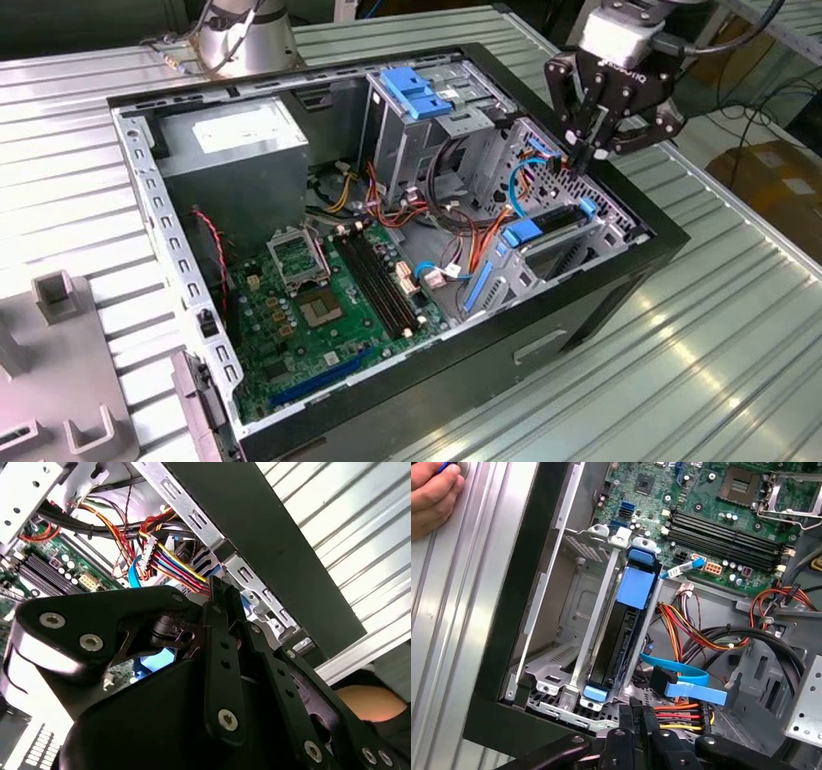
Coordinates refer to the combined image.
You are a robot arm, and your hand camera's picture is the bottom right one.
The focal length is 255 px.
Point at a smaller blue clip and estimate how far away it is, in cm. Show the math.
Location: (593, 691)
Edge pixels: (584, 690), (605, 697)
Apparent size = sqrt((605 - 584)^2 + (697 - 690)^2) = 22 px
Actual size ≈ 1.6 cm
Distance from the camera = focal length * actual size / apparent size = 255 * 1.6 / 22 = 18.5 cm
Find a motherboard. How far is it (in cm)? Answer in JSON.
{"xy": [719, 513], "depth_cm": 30.8}
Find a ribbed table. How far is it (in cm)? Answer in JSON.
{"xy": [450, 654], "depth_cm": 36.6}
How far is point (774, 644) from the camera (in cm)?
23.8
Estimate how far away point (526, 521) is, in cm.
16.9
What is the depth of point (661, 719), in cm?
16.5
